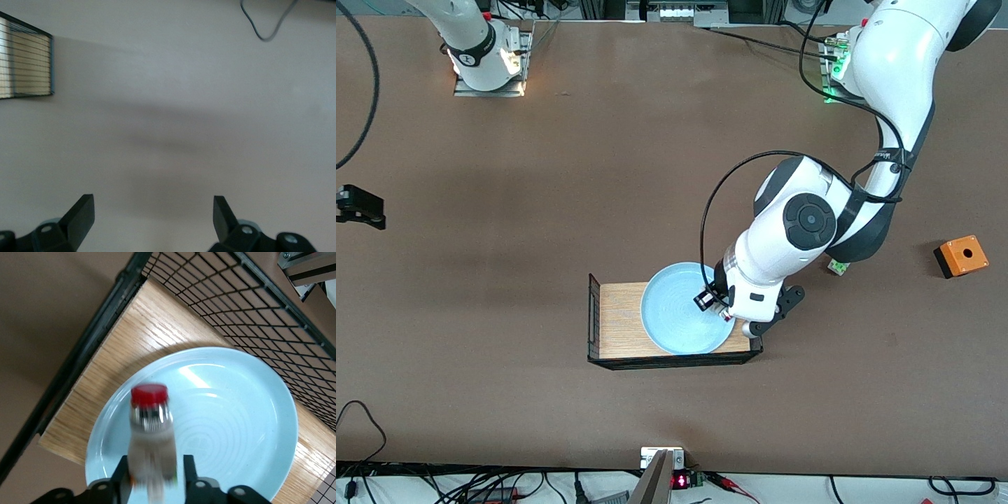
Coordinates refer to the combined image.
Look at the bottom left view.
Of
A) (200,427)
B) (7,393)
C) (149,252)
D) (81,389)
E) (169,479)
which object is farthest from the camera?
(7,393)

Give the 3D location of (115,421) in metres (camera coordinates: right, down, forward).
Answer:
(-0.040, 0.033, 0.172)

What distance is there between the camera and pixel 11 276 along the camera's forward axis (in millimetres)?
276

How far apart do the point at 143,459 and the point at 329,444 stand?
0.233 meters

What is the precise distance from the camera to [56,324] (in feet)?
0.980

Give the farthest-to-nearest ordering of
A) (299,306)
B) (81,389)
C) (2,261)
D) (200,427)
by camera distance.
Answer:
(299,306) → (2,261) → (200,427) → (81,389)

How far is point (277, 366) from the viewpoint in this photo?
18.0cm

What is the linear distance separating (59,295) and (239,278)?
26.6 centimetres

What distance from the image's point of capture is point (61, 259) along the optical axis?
28.4 cm

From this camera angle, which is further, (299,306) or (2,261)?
(299,306)

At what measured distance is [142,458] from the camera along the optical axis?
0.404 ft

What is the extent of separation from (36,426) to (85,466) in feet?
0.247

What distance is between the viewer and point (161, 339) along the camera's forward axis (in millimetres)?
176

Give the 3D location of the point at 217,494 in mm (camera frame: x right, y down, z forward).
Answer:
(25, 60, 112)

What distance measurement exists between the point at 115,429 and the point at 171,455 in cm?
6.2

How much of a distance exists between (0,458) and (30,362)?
0.150 m

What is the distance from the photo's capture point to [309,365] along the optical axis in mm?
136

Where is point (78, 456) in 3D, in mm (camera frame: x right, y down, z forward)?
(-72, 63, 179)

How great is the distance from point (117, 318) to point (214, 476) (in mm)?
169

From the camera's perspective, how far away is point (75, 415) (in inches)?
6.75

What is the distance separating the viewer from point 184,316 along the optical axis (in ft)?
0.581

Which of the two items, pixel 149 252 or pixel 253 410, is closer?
pixel 149 252

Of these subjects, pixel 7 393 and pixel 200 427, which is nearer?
pixel 200 427
